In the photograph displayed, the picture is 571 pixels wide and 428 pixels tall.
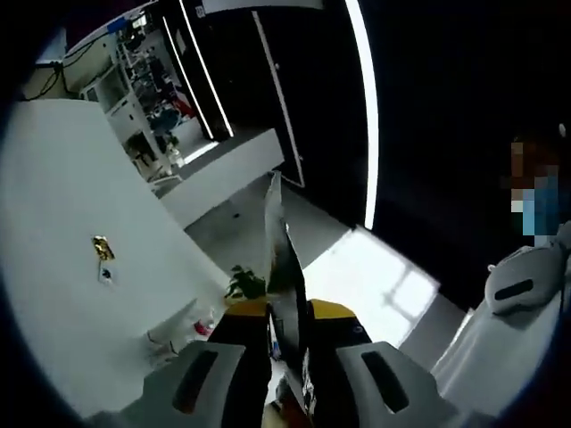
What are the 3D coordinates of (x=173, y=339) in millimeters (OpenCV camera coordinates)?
(-202, 220, 227)

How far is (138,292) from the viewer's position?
321 millimetres

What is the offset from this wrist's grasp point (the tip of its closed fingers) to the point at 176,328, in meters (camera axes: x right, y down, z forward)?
(-0.197, 0.153, 0.117)

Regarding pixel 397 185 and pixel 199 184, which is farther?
pixel 199 184

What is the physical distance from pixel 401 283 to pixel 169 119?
5.20m

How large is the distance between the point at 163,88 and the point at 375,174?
4836 millimetres

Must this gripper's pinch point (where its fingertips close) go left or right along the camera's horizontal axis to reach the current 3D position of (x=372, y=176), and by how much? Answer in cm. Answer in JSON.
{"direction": "right", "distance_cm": 93.3}

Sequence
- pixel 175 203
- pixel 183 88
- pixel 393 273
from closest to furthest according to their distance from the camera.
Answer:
pixel 393 273, pixel 175 203, pixel 183 88

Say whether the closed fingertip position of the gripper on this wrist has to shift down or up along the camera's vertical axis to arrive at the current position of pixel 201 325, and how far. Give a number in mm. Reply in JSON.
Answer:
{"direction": "down", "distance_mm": 167}

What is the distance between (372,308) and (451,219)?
150.4 cm

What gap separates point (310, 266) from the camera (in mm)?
2745

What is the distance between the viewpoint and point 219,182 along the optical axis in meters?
2.90

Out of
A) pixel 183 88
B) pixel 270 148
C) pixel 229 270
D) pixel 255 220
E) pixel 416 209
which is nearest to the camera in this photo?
pixel 416 209

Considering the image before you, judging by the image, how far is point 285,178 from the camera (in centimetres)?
411.9

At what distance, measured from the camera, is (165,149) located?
7.964 ft

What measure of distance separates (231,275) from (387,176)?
2.67 metres

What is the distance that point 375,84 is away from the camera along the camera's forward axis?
1230mm

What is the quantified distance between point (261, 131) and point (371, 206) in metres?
2.17

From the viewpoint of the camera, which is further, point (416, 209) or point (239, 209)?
point (239, 209)

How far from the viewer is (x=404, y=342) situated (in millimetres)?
1583

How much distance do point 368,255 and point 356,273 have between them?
353mm

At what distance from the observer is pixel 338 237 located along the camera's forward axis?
2.98 metres

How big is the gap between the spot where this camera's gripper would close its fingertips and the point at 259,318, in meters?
0.04

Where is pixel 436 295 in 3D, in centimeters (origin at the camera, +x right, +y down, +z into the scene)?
(204.4, 114.4, 183.1)

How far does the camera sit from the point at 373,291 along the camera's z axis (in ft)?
7.36

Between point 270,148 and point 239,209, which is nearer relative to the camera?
point 270,148

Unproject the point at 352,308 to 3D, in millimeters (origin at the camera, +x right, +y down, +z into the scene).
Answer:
(835, 1262, 2159)
